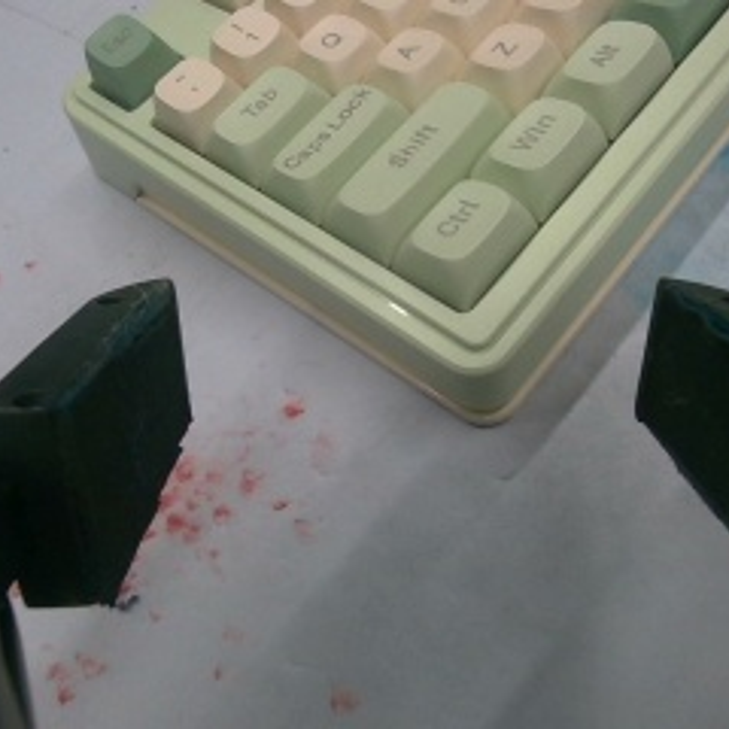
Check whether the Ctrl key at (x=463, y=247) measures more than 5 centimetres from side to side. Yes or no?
No.
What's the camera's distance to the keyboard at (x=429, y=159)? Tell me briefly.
13 centimetres, roughly.
